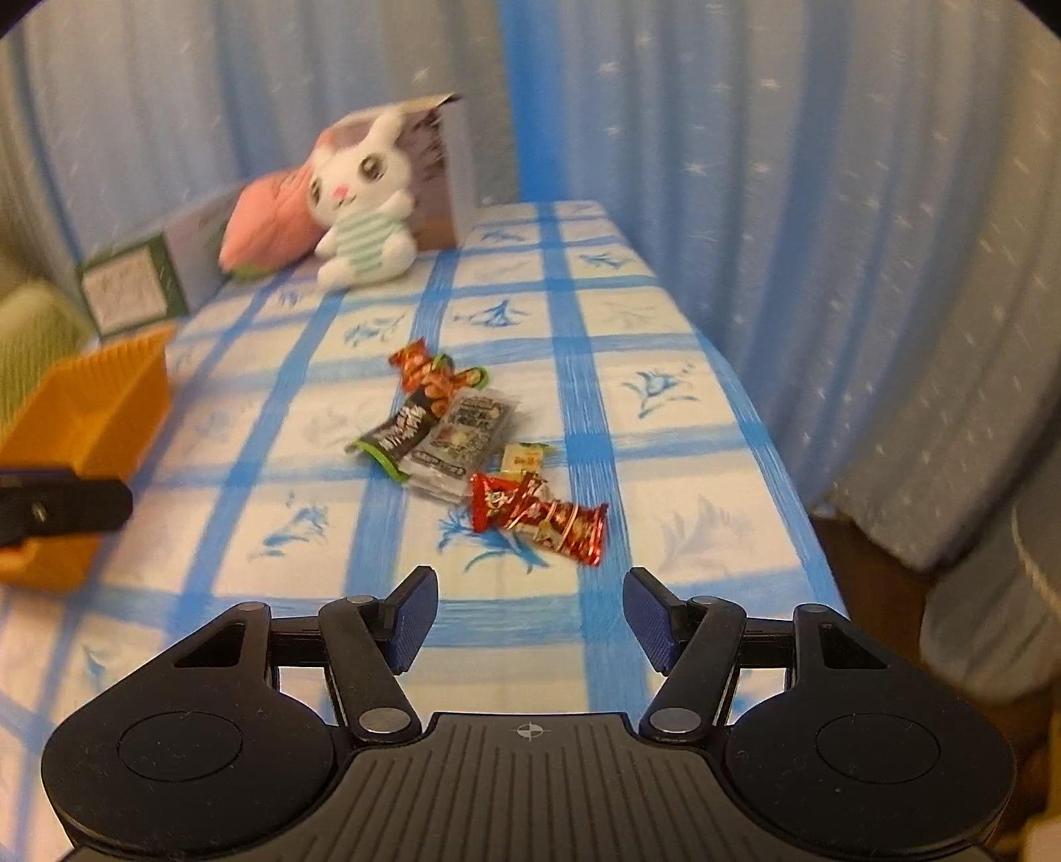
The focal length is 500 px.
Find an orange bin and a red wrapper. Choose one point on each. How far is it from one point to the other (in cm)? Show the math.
Orange bin: at (126, 408), depth ≈ 29.6 cm
Red wrapper: at (569, 528), depth ≈ 24.6 cm
Offset in the image plane ≈ 34.6 cm
Depth offset = 29.6 - 24.6 = 5.0 cm
Distance = √(offset in the image plane² + depth offset²) = √(34.6² + 5.0²) = 35.0 cm
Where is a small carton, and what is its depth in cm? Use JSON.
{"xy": [160, 274], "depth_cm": 47.1}
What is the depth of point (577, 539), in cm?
24.5
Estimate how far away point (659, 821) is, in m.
0.04
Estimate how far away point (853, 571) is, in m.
1.02
